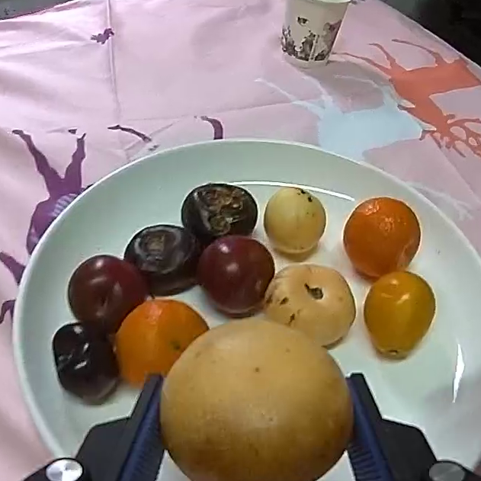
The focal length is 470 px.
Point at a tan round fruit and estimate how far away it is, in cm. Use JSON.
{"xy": [255, 405], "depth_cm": 9.5}
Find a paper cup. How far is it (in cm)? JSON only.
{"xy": [315, 9], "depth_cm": 41.0}
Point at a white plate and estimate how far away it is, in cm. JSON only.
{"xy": [437, 387], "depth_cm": 22.7}
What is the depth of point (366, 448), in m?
0.092
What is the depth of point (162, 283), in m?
0.244
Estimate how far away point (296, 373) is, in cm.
10.1
